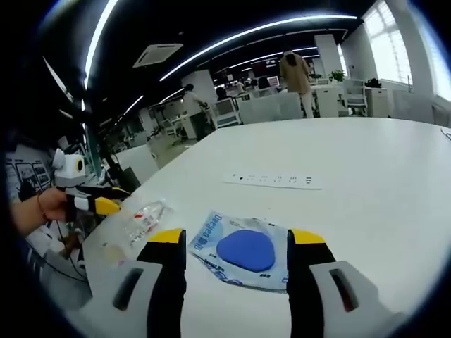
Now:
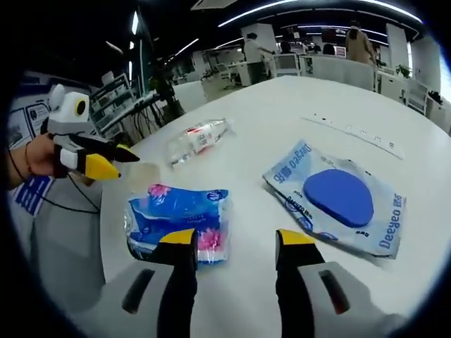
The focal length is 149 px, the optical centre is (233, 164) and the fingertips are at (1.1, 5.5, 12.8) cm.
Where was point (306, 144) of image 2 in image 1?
[216, 215]
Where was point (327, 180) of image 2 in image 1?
[235, 240]
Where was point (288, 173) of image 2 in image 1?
[204, 241]
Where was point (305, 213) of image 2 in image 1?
[218, 268]
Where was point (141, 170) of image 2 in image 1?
[111, 251]
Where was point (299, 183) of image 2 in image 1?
[213, 247]
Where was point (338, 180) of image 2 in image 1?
[244, 238]
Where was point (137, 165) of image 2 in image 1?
[106, 248]
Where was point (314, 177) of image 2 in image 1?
[224, 239]
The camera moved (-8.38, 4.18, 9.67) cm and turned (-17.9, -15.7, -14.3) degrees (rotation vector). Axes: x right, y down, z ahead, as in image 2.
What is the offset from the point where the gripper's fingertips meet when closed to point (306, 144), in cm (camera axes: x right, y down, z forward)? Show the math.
Match in image 1: (216, 215)
Lens distortion: too large to triangulate
Estimated depth ≈ 22.8 cm
Right of the camera ≈ 12.2 cm
Down from the camera ≈ -3.3 cm
Offset = (right, down, depth) - fingertips = (12.2, -3.3, 22.8) - (1.1, 5.5, 12.8) = (11.1, -8.8, 10.0) cm
Between the fingers? no
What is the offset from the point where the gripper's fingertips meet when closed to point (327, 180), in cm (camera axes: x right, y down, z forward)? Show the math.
Match in image 1: (235, 240)
Lens distortion: too large to triangulate
Estimated depth ≈ 17.7 cm
Right of the camera ≈ 13.0 cm
Down from the camera ≈ 2.3 cm
Offset = (right, down, depth) - fingertips = (13.0, 2.3, 17.7) - (1.1, 5.5, 12.8) = (11.9, -3.2, 4.9) cm
Between the fingers? no
